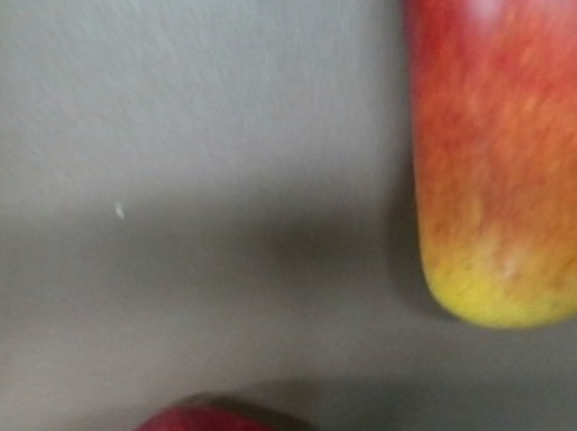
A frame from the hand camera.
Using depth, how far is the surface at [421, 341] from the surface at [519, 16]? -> 0.098m
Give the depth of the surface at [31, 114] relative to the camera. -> 0.193m
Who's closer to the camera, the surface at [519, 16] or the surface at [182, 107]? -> the surface at [519, 16]
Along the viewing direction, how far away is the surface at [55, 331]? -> 0.203m
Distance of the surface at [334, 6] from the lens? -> 0.191m
